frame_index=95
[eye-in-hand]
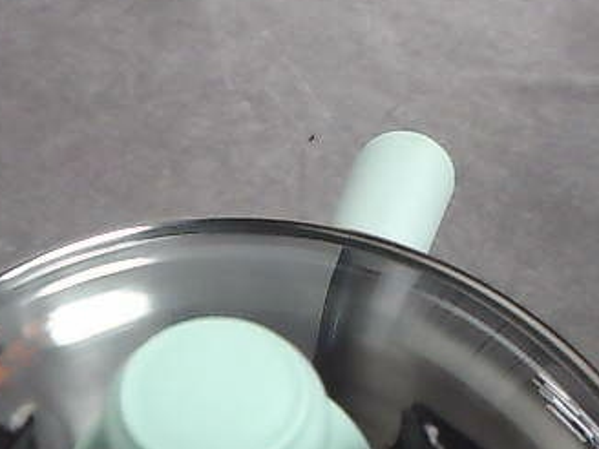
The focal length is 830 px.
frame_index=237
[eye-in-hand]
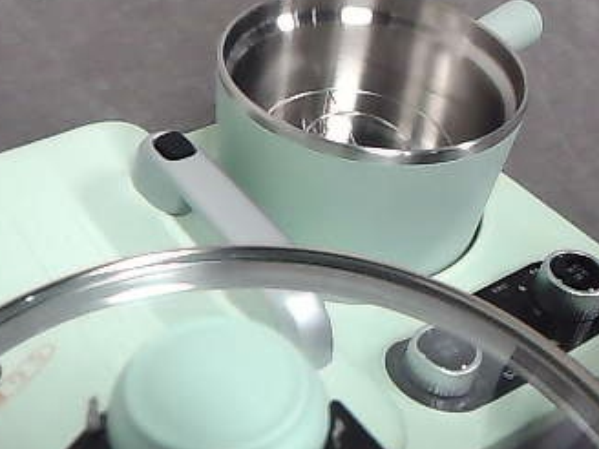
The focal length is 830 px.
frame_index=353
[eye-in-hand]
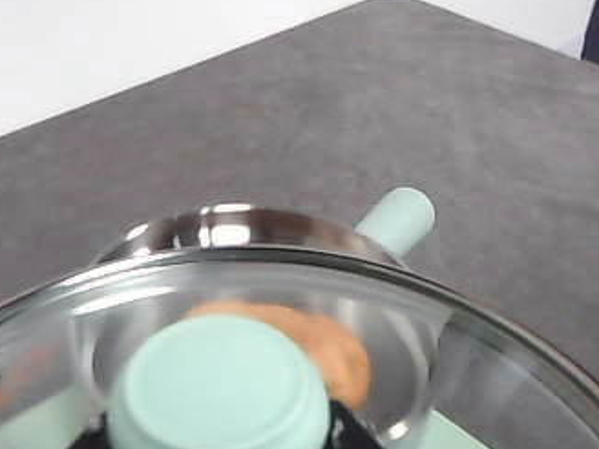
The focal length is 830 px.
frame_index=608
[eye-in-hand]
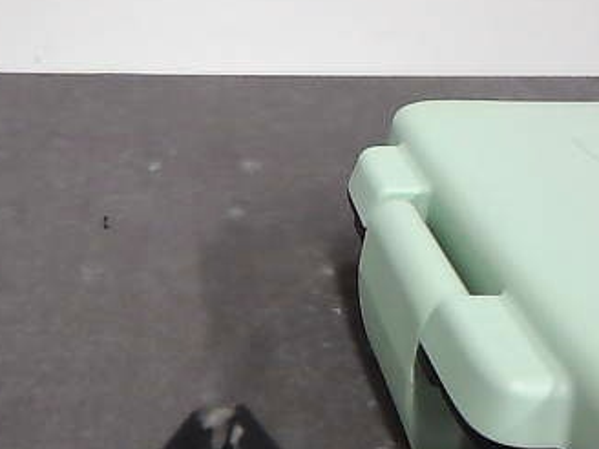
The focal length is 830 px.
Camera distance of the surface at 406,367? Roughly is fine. 299 mm
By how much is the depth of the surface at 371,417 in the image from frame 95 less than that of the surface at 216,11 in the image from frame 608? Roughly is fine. 510 mm
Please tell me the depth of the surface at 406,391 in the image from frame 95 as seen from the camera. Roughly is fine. 184 mm
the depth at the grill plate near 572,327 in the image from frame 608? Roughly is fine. 247 mm
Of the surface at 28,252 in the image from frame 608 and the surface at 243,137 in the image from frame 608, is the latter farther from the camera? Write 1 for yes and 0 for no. 1
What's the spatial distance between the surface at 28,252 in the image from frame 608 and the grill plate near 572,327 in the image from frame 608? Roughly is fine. 280 mm
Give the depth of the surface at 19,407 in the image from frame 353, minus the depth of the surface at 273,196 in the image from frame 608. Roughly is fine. -333 mm
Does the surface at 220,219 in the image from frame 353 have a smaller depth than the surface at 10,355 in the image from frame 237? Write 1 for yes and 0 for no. 0
